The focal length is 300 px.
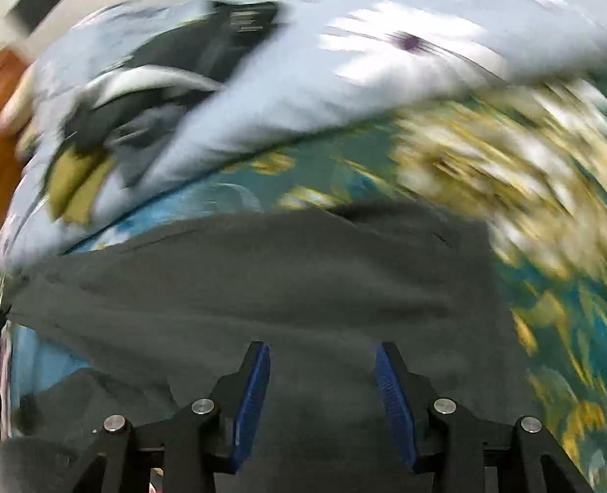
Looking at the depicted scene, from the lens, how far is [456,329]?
0.563ft

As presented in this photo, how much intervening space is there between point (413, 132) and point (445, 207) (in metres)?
0.096

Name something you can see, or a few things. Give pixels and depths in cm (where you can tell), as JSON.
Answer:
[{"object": "dark grey garment", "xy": [302, 278], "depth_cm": 21.1}, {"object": "blue floral bedsheet", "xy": [591, 254]}]

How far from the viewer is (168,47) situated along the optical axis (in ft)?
1.062

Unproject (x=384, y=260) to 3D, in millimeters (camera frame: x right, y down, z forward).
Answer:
(57, 9, 205)

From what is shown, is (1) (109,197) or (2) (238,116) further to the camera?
(1) (109,197)

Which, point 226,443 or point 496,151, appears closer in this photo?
point 226,443

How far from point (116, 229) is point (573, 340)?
1.801 ft

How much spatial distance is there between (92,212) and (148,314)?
267mm

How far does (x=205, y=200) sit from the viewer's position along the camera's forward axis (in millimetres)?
337

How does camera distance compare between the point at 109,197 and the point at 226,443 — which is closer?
the point at 226,443

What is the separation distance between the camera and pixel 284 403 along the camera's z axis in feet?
0.550

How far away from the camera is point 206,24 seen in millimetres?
329

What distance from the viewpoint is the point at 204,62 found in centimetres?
33.3

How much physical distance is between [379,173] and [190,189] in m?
0.232

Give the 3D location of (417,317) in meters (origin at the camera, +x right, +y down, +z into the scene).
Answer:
(0.075, 0.046, 0.183)

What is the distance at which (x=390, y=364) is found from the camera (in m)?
0.096

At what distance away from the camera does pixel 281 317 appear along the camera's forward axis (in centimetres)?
20.4
